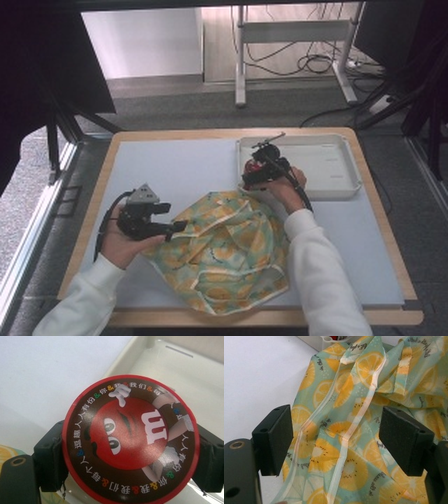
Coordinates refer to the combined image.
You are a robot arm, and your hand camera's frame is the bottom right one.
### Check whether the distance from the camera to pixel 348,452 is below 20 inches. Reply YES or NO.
YES

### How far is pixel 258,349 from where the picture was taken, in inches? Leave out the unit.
10.7

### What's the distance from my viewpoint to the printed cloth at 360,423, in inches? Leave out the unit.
7.7

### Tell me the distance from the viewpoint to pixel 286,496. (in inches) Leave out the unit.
4.8

